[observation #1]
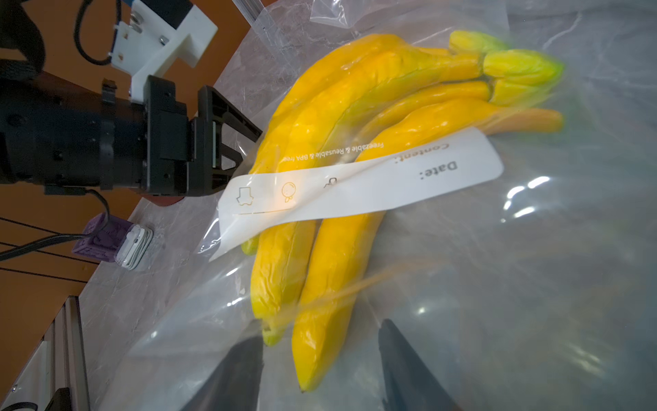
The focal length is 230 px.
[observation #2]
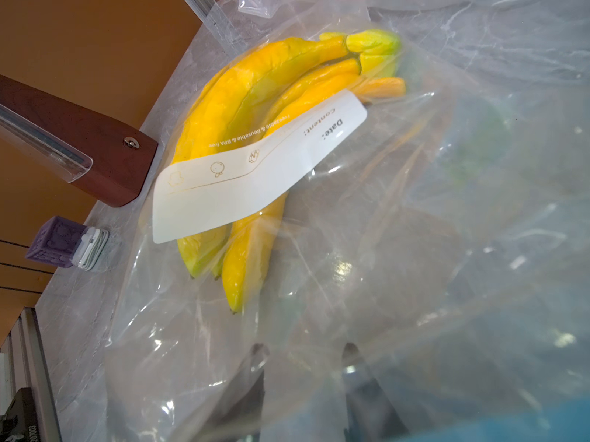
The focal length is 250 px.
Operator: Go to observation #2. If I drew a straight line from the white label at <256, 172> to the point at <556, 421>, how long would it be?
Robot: 179 mm
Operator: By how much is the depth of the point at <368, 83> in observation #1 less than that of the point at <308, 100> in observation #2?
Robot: 41 mm
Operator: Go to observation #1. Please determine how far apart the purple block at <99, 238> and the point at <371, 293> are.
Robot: 440 mm
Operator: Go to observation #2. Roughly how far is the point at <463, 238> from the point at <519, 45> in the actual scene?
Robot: 122 mm
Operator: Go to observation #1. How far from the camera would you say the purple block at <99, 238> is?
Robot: 364 mm
